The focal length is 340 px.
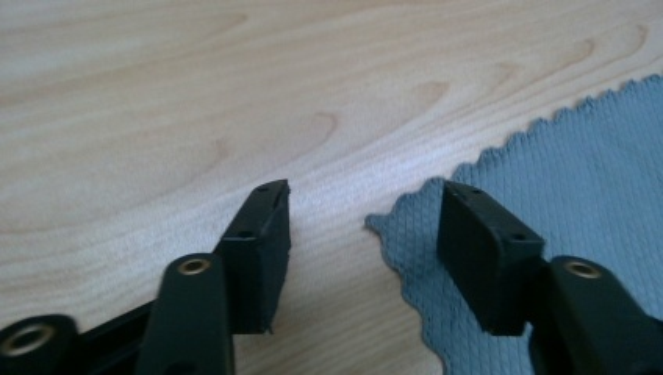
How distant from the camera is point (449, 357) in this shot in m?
0.10

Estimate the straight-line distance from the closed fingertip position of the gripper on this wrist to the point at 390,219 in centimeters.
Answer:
1.1

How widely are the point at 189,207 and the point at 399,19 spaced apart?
124 mm

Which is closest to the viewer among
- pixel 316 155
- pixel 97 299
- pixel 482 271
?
pixel 482 271

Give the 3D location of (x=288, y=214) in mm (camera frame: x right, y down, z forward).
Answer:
(-14, 8, 107)

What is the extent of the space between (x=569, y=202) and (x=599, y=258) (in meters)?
0.02

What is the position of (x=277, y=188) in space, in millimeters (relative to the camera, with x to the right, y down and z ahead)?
(-15, 0, 91)

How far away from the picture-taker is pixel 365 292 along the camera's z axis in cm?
10.6

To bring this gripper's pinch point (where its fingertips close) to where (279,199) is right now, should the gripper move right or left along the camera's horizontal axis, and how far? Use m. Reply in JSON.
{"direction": "left", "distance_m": 0.023}

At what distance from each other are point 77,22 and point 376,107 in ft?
0.42

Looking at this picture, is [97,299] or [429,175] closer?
[97,299]

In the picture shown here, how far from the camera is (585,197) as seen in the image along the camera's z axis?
0.13 meters

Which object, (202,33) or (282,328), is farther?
(202,33)

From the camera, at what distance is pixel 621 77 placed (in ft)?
0.51

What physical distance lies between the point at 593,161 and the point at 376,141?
0.288 ft

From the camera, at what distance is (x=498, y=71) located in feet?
0.49

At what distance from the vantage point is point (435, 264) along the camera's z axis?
0.366ft

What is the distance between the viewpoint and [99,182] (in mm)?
114

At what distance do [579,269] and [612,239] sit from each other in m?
0.08

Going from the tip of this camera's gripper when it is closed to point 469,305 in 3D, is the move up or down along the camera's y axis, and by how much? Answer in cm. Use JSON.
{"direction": "down", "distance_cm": 2.0}

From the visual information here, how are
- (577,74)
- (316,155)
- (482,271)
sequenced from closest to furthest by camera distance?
(482,271)
(316,155)
(577,74)

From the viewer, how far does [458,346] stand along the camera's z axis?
10.2 cm

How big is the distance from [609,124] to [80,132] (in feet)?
0.68

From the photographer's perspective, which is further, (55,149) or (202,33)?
(202,33)

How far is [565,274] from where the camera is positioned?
6.3 cm

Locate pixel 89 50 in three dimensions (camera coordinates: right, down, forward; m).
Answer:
(-0.097, -0.055, 0.135)

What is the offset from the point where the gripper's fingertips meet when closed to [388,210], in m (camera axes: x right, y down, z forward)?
(0.010, 0.000, 0.005)
